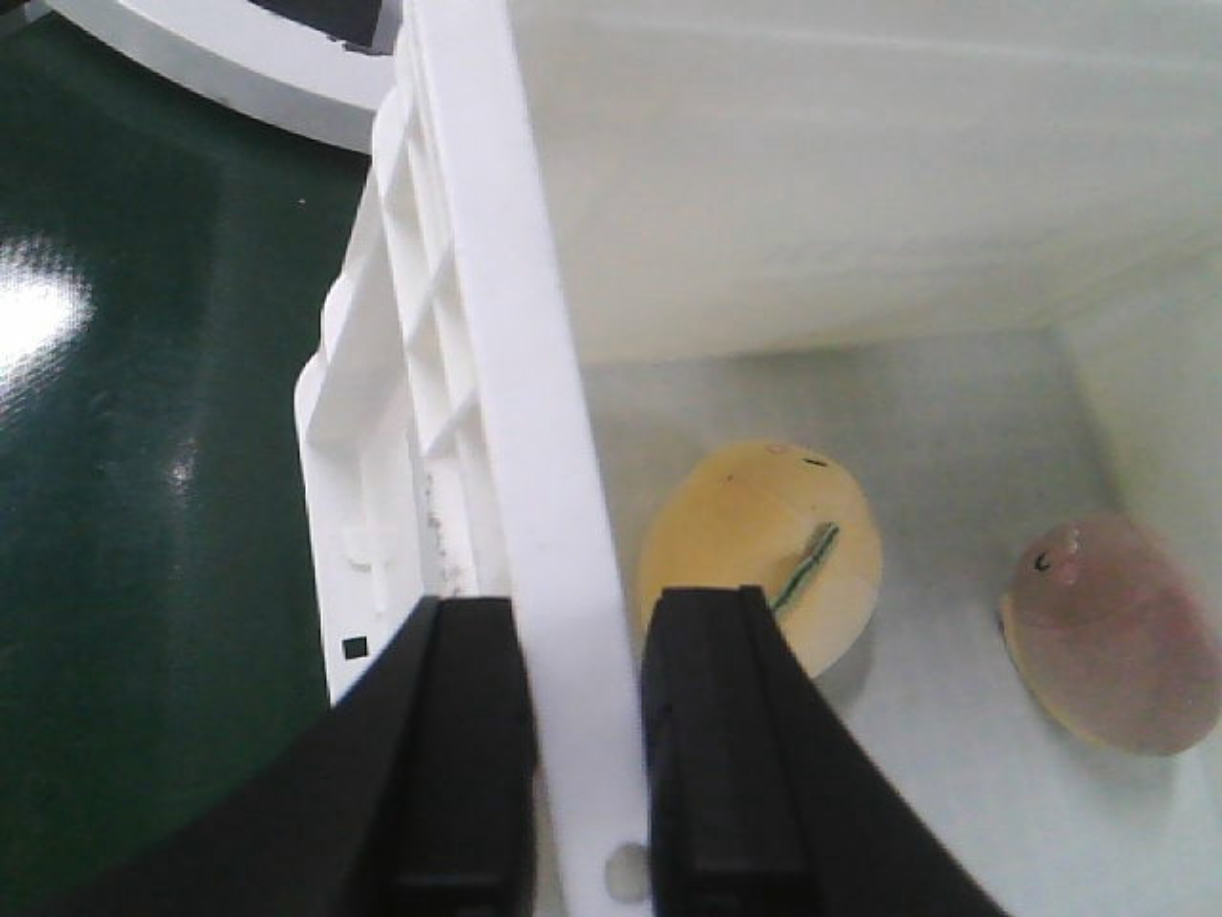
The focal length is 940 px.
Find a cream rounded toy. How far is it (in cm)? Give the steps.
Pixel: (774, 516)
Opposite edges: (655, 519), (880, 582)
Apparent size = sqrt((880 - 655)^2 + (582 - 519)^2) = 234 px
Actual size: about 8.1 cm
Distance from the camera = focal length * actual size / apparent size = 940 * 8.1 / 234 = 32.5 cm
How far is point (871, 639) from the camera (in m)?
0.379
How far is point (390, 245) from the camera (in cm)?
17.2
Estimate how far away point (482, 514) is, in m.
0.124
